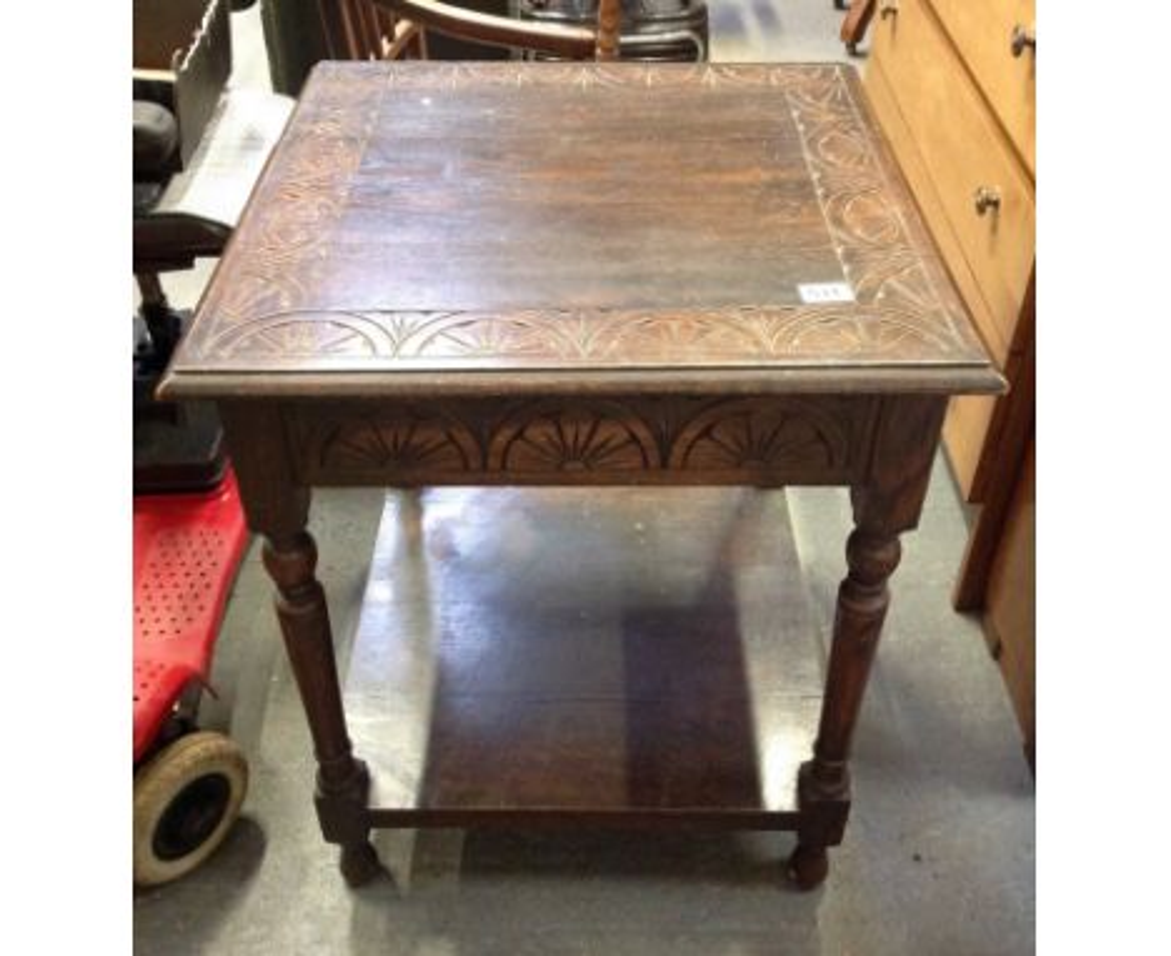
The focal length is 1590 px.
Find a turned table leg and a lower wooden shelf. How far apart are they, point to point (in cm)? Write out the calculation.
Turned table leg: at (864, 619), depth ≈ 134.1 cm
Lower wooden shelf: at (586, 659), depth ≈ 166.3 cm
Offset in the image plane ≈ 24.5 cm
Depth offset = 166.3 − 134.1 = 32.2 cm
Straight-line distance = √(offset in the image plane² + depth offset²) = √(24.5² + 32.2²) = 40.5 cm
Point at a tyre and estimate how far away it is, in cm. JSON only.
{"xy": [186, 804], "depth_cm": 154.8}
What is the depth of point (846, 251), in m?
1.288
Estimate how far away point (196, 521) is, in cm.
184.4
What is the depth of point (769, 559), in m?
1.770
